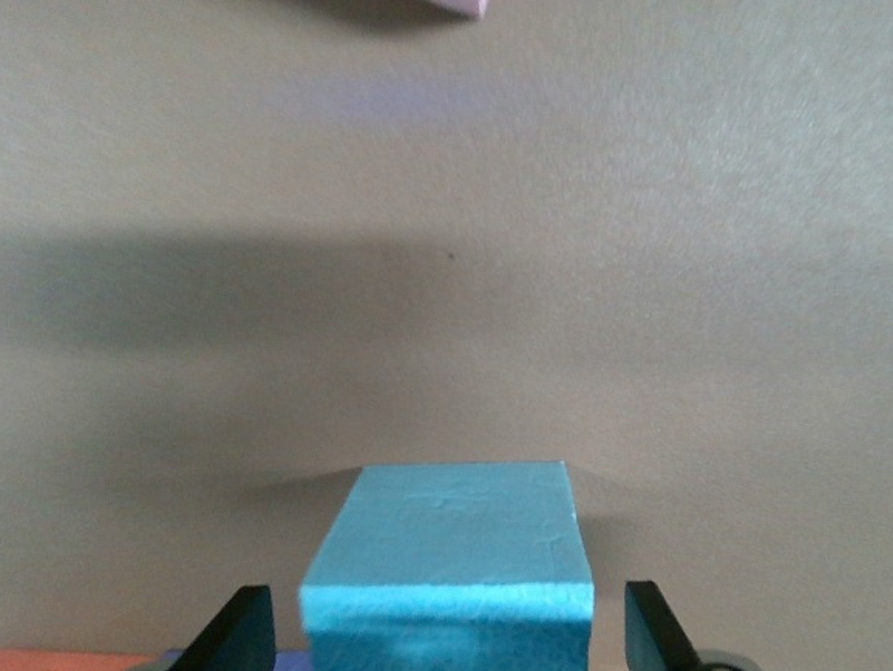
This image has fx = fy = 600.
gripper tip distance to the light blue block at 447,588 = 2.0 in
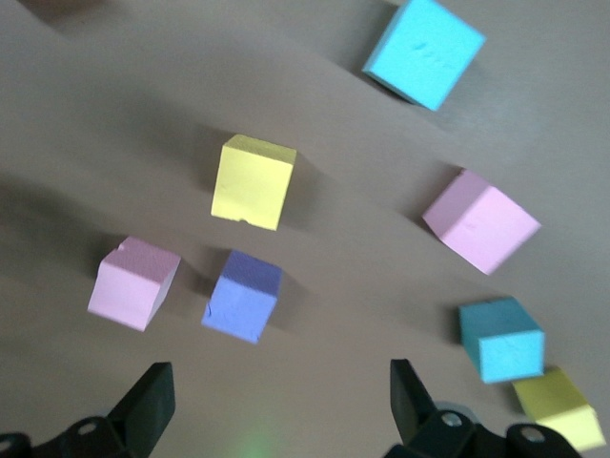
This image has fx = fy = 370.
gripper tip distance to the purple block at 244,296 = 7.8 in
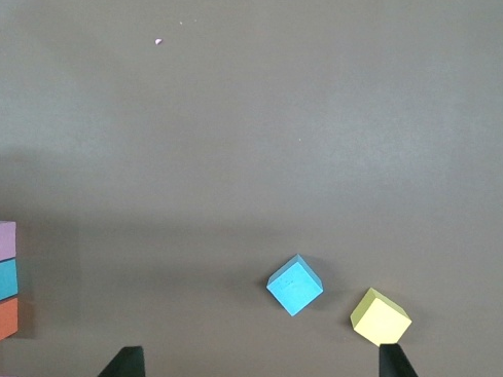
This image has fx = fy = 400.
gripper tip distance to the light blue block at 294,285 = 16.8 in
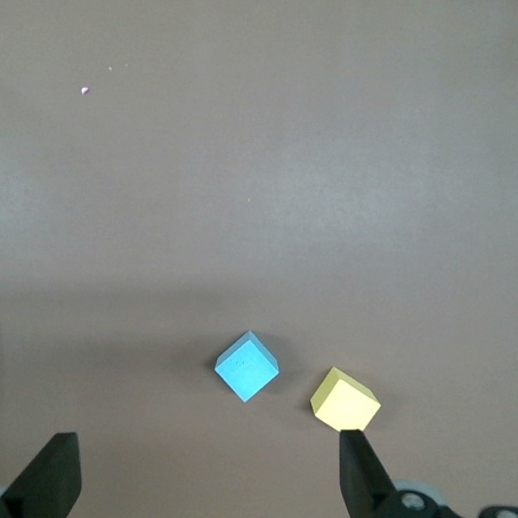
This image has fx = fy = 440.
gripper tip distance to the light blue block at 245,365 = 16.2 in
